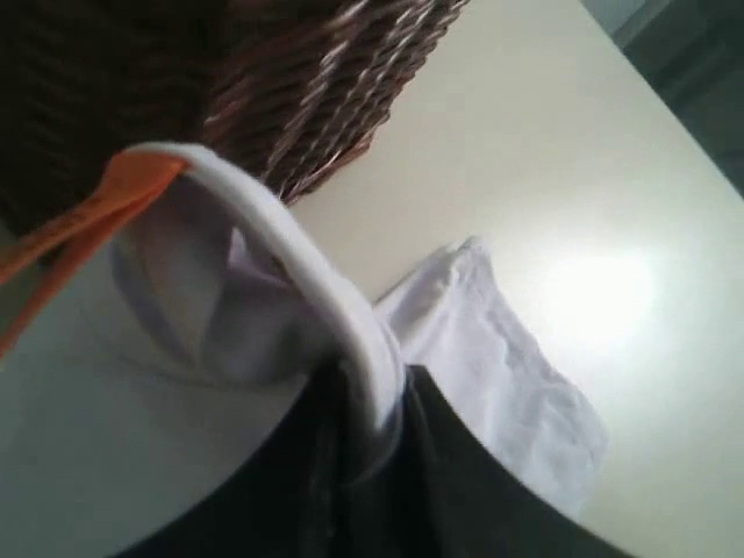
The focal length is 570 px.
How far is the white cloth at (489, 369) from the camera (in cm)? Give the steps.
True span ≈ 20.0 cm
Endpoints: (420, 267), (581, 505)
Span in pixels = √((581 − 420)² + (505 − 267)²) = 287 px
Depth = focal length × true span ÷ span in pixels = 570 × 20.0 ÷ 287 = 39.7 cm
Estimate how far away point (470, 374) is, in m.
0.412
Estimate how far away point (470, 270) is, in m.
0.464
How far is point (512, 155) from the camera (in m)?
0.578
